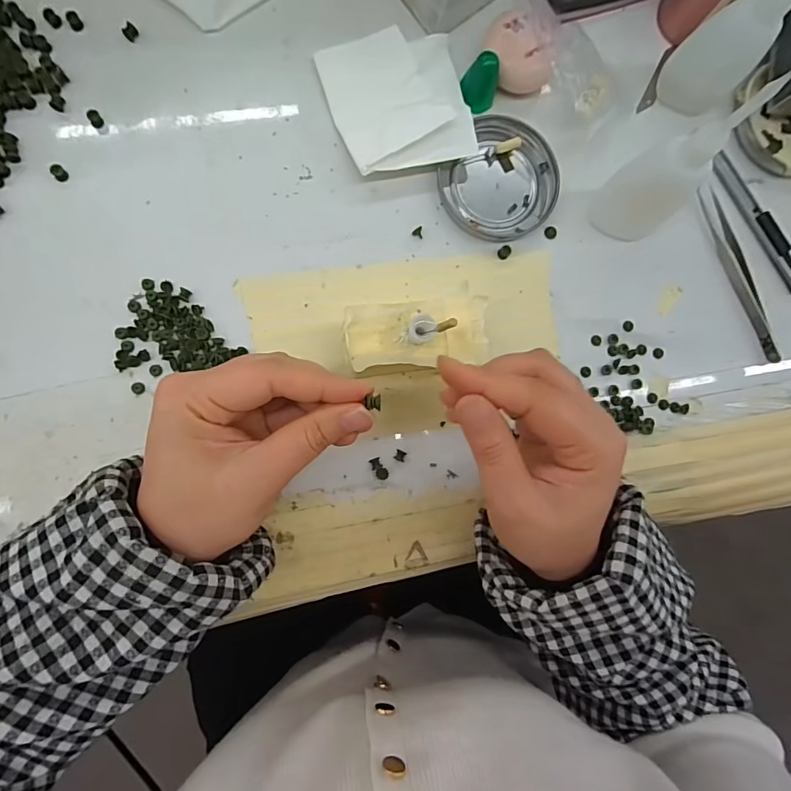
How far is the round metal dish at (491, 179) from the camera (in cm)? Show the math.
Edge pixels: (496, 114), (496, 244)
Actual size across the view ~ 8.6 cm
Size in the image = 244 - 114 = 130 px
Focal length ~ 450 px
Depth = focal length * actual size / size in the image = 450 * 8.6 / 130 = 29.8 cm
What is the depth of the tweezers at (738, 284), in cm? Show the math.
Edge pixels: (702, 188), (776, 363)
Actual size across the view ~ 13.1 cm
Size in the image = sqrt((776 - 702)**2 + (363 - 188)**2) = 190 px
Depth = focal length * actual size / size in the image = 450 * 13.1 / 190 = 31.0 cm
